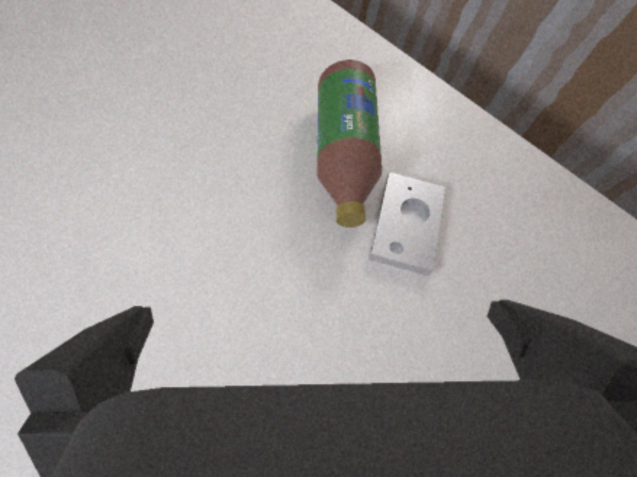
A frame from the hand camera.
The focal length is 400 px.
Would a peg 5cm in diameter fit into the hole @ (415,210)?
no
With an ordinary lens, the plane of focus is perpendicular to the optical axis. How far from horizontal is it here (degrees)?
~28°
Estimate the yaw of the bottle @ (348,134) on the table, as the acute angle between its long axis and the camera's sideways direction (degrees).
~90°
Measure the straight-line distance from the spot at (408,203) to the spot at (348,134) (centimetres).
~11cm
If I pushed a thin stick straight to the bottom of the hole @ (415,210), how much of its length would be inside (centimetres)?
~1cm
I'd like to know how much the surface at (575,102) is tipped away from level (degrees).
~90°
